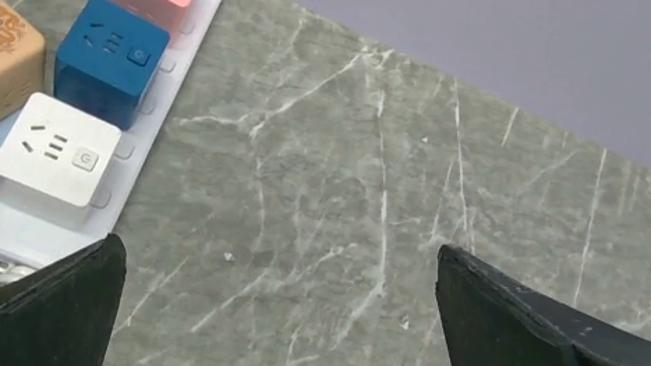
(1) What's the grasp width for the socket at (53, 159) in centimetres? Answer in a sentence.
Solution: Side to side, the width of the socket at (53, 159) is about 5.8 centimeters.
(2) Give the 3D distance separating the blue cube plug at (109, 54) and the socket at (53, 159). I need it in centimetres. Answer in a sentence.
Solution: Taking depth into account, the blue cube plug at (109, 54) and the socket at (53, 159) are 8.2 centimeters apart.
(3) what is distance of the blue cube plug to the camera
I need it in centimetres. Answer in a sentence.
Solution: Looking through the camera, the blue cube plug is about 36.2 centimeters away.
